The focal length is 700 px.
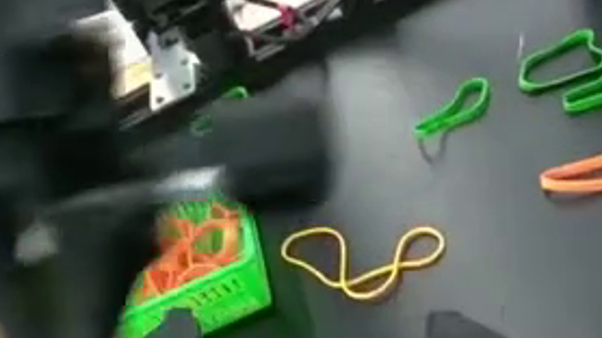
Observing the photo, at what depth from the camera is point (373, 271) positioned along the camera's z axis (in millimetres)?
447

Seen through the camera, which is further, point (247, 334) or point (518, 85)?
point (518, 85)

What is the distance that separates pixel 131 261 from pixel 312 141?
0.069 m

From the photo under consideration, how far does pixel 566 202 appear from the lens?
0.427 meters

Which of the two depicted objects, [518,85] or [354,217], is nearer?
[354,217]

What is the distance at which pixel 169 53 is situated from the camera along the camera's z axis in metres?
0.772

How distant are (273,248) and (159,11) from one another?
0.874 feet

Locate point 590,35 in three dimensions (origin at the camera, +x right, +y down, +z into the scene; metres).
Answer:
(0.207, -0.095, 0.527)

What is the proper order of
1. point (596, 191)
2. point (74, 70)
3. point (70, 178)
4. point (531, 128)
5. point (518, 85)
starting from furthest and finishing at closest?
point (518, 85)
point (531, 128)
point (596, 191)
point (70, 178)
point (74, 70)

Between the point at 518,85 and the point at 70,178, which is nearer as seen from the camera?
the point at 70,178

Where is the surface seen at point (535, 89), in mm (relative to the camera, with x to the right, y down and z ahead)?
(165, -55, 513)

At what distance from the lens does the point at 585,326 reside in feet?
1.189

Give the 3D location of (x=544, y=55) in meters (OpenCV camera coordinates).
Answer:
(0.178, -0.083, 0.535)

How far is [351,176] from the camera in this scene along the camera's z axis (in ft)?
1.719

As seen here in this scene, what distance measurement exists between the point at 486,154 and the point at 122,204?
0.333 meters

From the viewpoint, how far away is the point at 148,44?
2.647 feet

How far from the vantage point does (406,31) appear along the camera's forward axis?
2.115 ft

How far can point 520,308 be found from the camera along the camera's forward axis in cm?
38.5

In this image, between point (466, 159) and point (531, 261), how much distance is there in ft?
0.341

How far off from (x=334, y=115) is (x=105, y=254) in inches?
15.84

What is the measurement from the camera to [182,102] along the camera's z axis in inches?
27.44

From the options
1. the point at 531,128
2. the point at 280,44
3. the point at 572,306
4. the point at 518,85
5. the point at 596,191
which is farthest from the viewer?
the point at 280,44

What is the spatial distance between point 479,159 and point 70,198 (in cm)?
33.8
